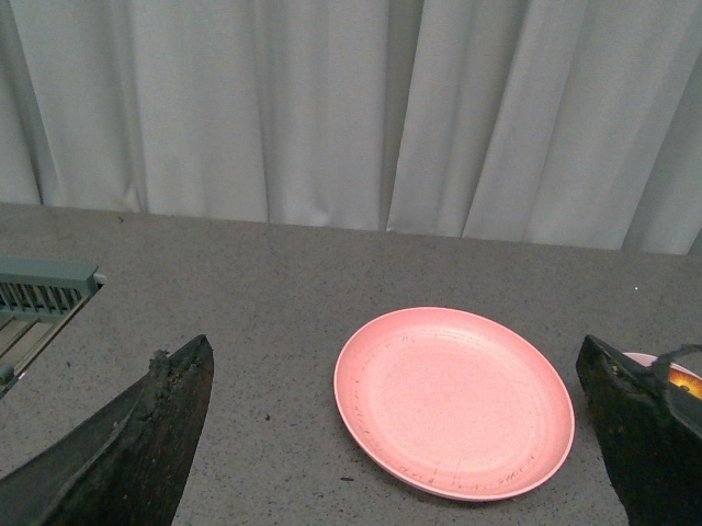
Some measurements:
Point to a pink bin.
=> not in frame
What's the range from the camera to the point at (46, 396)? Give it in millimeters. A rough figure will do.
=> 426
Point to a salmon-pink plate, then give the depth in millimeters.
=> (455, 400), 435 mm
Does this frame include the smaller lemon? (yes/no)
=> no
